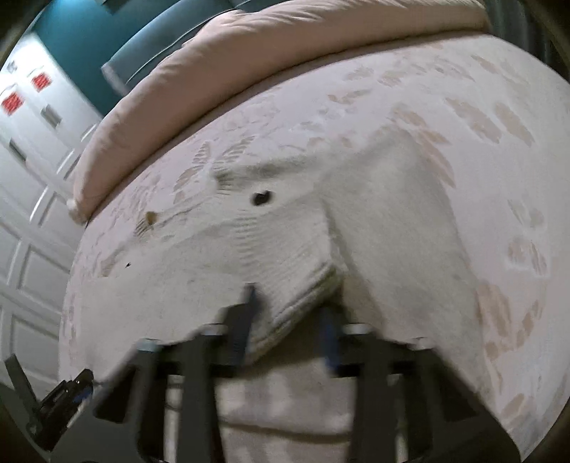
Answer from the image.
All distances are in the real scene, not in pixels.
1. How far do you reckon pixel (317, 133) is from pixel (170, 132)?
42.7 centimeters
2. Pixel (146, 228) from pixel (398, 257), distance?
31.5 centimeters
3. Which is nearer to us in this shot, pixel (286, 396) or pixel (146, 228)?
Pixel (286, 396)
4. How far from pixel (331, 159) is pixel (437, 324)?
14.9 centimeters
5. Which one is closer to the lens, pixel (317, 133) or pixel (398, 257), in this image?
Pixel (398, 257)
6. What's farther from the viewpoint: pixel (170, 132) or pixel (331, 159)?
Pixel (170, 132)
